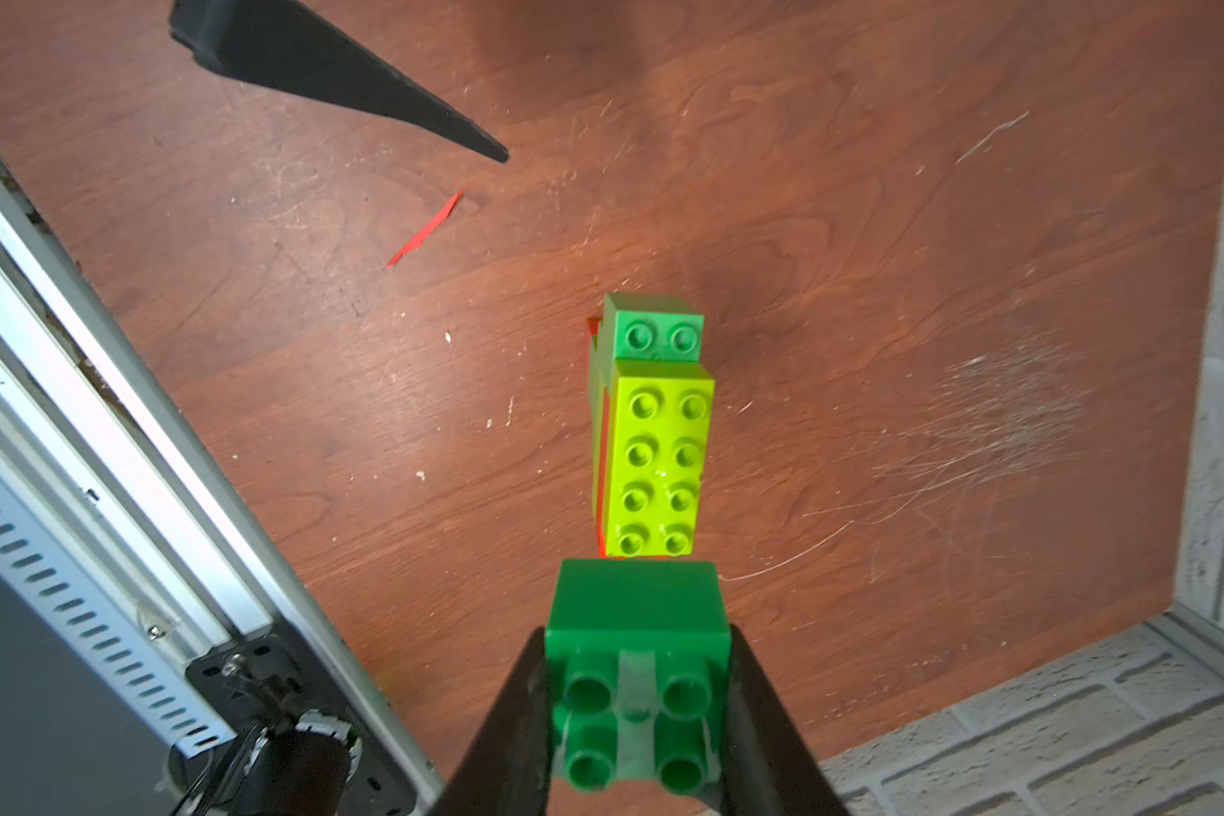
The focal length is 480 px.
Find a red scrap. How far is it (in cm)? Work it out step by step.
Pixel: (423, 232)
Endpoints: (392, 266), (463, 194)
Apparent size = sqrt((463 - 392)**2 + (266 - 194)**2) = 101 px
True size ~ 5.6 cm
Depth = focal length * true size / apparent size = 480 * 5.6 / 101 = 26.6 cm
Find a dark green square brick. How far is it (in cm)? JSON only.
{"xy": [638, 630], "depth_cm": 8.3}
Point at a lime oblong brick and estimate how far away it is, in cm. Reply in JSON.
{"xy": [656, 454], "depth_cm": 16.0}
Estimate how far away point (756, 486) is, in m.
0.37
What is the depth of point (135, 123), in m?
0.23
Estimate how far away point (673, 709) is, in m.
0.08
